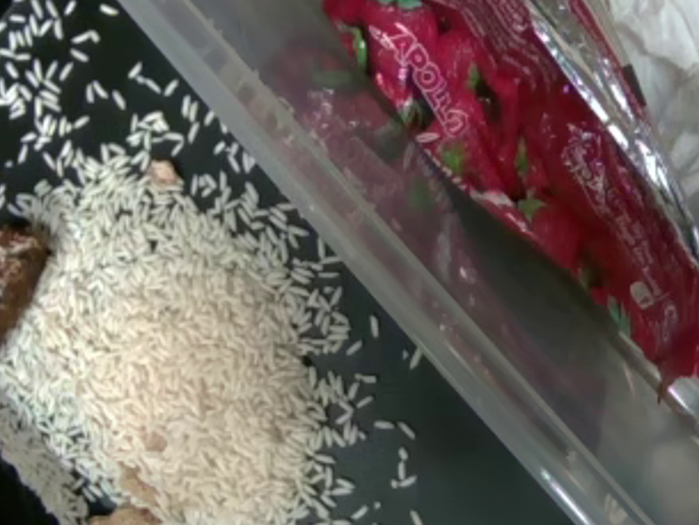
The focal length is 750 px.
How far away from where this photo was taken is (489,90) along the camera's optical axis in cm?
17.5

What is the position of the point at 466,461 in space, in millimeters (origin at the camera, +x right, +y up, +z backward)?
(36, -60, -226)

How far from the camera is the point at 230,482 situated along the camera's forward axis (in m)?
0.25

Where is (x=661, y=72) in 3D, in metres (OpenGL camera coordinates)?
(0.074, 0.045, -0.170)

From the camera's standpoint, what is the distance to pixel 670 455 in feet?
0.63

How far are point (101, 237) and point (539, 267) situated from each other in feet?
0.48

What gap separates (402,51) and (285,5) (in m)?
0.04

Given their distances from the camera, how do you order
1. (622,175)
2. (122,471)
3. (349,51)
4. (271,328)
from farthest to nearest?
1. (122,471)
2. (271,328)
3. (349,51)
4. (622,175)

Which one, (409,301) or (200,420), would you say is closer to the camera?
(409,301)

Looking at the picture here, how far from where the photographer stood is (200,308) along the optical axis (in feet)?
0.80

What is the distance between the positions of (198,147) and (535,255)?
11.4cm

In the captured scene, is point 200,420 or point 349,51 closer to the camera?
point 349,51

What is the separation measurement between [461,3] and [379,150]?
0.128 ft

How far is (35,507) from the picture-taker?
0.28m

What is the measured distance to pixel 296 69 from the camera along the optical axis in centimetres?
17.9

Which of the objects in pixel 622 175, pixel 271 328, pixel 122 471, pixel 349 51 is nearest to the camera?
pixel 622 175

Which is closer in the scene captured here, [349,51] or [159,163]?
[349,51]

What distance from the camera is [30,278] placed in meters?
0.26

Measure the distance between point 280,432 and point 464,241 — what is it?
3.80 inches

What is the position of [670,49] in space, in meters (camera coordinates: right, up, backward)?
(0.075, 0.050, -0.168)

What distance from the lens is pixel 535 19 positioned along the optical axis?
0.506ft

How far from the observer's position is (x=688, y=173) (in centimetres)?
17.3

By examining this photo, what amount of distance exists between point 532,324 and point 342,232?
0.232 feet
